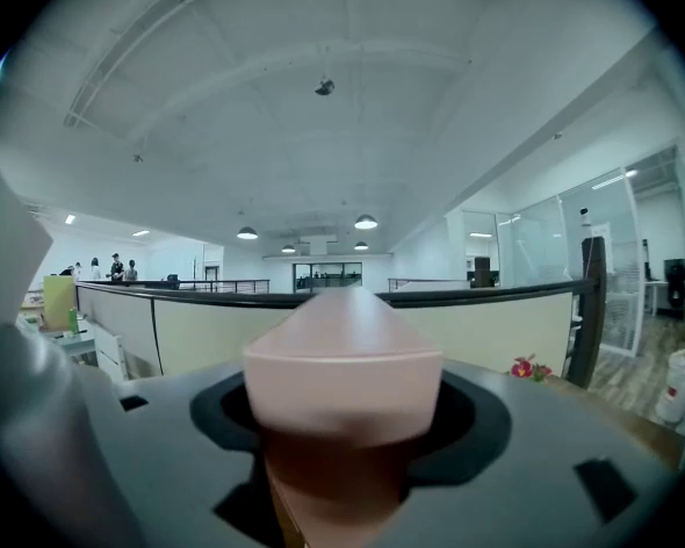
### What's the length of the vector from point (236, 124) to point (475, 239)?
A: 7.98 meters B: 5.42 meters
B

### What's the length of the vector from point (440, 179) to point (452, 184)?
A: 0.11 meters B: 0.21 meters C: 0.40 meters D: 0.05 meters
C

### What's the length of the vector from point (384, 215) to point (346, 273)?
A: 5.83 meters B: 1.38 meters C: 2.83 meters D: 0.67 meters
C

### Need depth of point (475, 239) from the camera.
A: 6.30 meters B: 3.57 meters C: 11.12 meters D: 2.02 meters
B

